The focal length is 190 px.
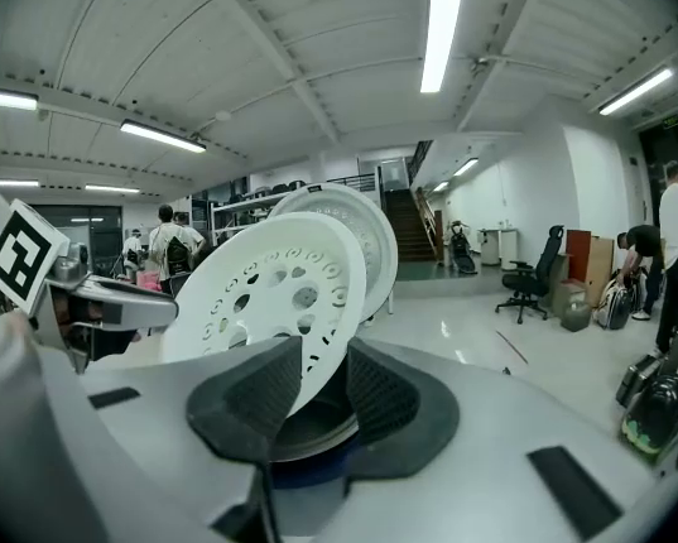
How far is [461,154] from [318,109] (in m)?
3.468

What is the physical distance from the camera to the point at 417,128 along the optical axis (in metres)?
2.413

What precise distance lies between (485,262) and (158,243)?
538.9 cm

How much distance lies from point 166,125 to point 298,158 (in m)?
2.198

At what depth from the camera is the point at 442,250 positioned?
13.716 feet

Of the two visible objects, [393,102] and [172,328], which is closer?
[172,328]

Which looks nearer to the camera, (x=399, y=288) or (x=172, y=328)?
(x=172, y=328)

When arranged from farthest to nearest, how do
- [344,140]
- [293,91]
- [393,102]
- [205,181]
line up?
[205,181] → [344,140] → [393,102] → [293,91]

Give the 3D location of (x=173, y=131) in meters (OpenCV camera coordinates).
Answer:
(-2.309, -1.888, 1.667)

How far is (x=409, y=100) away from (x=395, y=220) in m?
3.337

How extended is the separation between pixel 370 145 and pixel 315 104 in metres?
1.254

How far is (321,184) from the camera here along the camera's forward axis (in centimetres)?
31.5

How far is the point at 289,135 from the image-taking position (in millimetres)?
2573

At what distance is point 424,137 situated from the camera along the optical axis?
242.9 cm

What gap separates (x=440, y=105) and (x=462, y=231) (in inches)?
87.08

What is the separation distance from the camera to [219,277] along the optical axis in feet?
0.649

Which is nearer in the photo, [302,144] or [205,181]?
[302,144]

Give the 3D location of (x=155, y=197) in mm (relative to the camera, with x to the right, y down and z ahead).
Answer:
(-4774, -1794, 3476)

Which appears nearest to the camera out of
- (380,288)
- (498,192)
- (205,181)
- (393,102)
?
(380,288)

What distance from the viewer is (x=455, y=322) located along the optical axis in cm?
209.7

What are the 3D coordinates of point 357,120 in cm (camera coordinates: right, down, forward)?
(31.7, -223.7, 232.8)

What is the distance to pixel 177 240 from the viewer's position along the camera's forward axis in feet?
5.745

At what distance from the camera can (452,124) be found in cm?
224.0
